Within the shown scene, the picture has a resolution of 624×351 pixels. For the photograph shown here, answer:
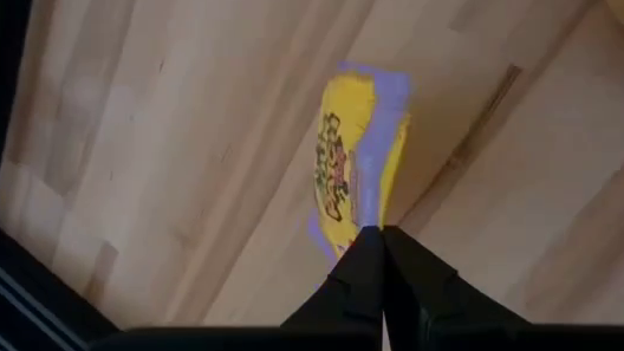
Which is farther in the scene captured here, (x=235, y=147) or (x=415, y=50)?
(x=235, y=147)

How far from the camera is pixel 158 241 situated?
0.229 metres

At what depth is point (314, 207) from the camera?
0.604 ft

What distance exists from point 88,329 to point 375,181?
241 millimetres

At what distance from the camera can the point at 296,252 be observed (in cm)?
19.3

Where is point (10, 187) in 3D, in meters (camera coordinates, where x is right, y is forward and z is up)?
(-0.203, 0.272, -0.008)

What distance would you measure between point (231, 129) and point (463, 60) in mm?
112

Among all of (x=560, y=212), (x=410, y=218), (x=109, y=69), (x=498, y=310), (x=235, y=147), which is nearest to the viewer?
(x=498, y=310)

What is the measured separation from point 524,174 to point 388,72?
0.068 meters

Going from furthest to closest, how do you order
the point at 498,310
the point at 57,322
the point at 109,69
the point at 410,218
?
the point at 57,322, the point at 109,69, the point at 410,218, the point at 498,310

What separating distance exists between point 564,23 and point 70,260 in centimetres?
30.4

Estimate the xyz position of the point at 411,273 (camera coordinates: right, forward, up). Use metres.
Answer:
(0.020, 0.074, -0.019)

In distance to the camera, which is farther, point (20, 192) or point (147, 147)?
point (20, 192)

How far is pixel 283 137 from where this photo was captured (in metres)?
0.183

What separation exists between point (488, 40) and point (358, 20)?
5.2cm

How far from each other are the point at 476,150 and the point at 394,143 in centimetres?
5.5

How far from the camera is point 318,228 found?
0.609 feet

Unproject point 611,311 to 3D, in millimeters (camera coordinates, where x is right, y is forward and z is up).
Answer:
(119, 141, -54)

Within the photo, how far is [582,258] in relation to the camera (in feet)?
0.466

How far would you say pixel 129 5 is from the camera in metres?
0.202

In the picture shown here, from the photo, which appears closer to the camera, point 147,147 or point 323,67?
point 323,67

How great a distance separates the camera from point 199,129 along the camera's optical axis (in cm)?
20.1

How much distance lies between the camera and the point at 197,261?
22.0 centimetres
